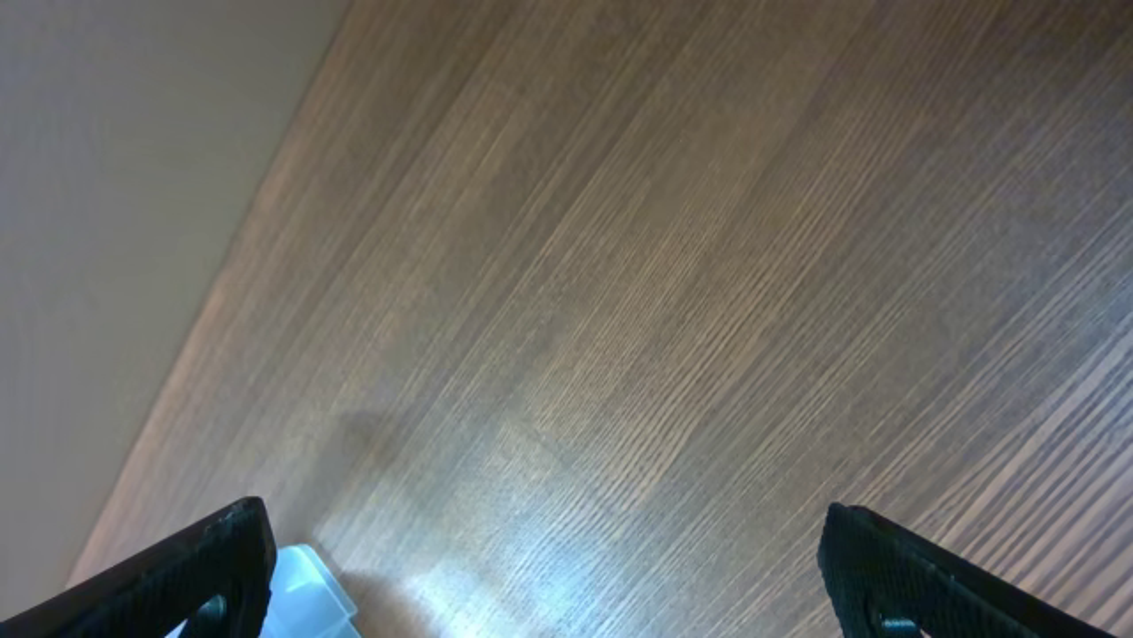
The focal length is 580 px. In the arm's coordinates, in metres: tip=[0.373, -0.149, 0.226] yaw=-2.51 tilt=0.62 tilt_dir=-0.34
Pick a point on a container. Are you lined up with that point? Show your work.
Container: at (312, 594)
Spot straight below the gripper: (726, 409)
Offset right in the image ~ -0.277 m
Offset up in the image ~ -0.137 m
Image right, in the arm's axes = (cos(yaw), sin(yaw)) = (cos(-2.51), sin(-2.51)) = (-0.807, -0.590)
Image up, in the arm's axes = (-sin(yaw), cos(yaw)) = (0.590, -0.807)
Move = offset right * image right + offset up * image up = -0.277 * (-0.807, -0.590) + (-0.137) * (0.590, -0.807) = (0.143, 0.274) m
Target = tip + move = (0.373, -0.149) + (0.143, 0.274) = (0.516, 0.125) m
Distance to move = sqrt(0.143**2 + 0.274**2) = 0.309 m
Lined up (within 0.02 m)? 0.309 >= 0.02, so no
